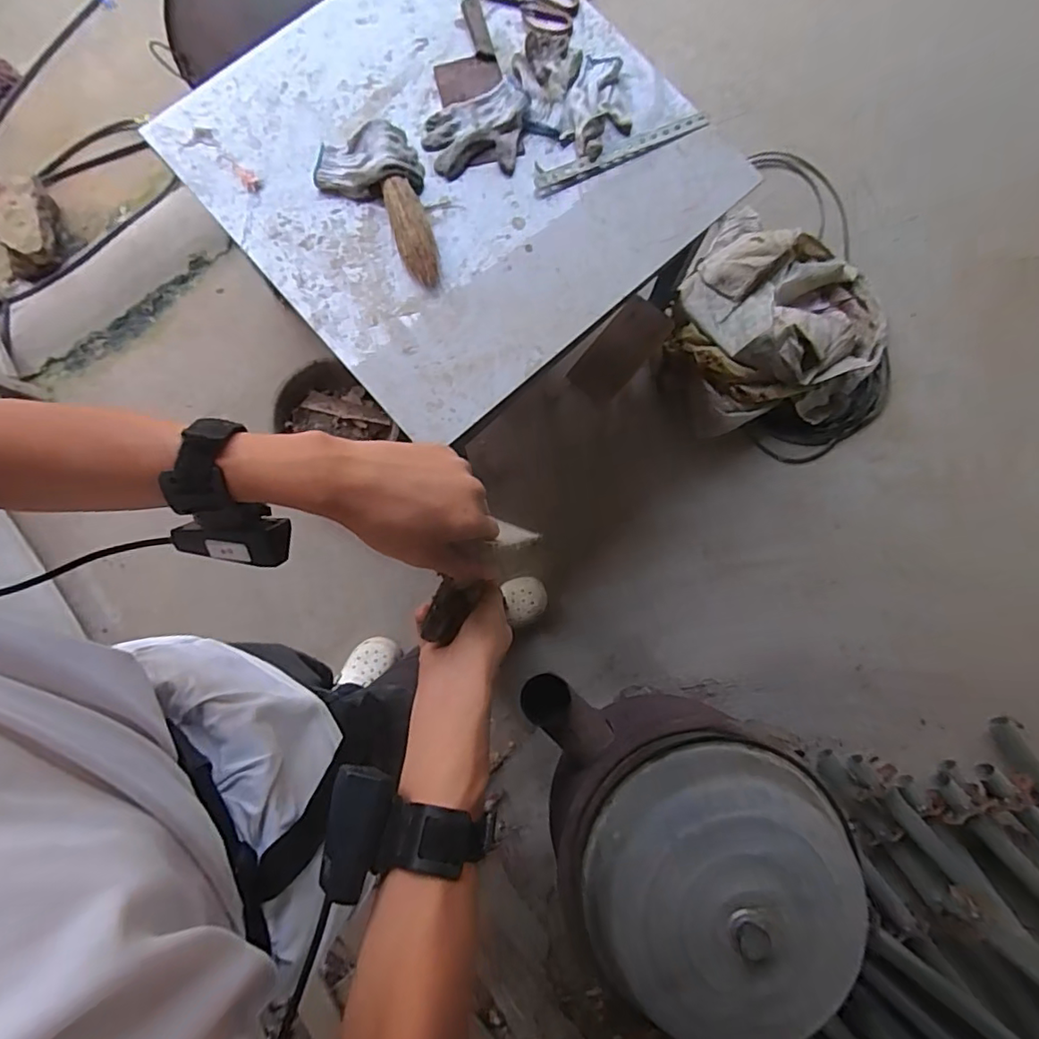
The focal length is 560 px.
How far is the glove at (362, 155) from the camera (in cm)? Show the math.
Endpoints: (314, 169), (424, 170)
True size ≈ 19.2 cm
Size in pixels = √((424 − 314)² + (170 − 169)²) = 110 px
Depth = focal length × true size / size in pixels = 560 × 19.2 / 110 = 97.7 cm
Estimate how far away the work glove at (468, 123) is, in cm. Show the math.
Endpoints: (423, 127), (524, 127)
True size ≈ 18.1 cm
Size in pixels = 524 − 423 = 101 px
Depth = focal length × true size / size in pixels = 560 × 18.1 / 101 = 100.4 cm
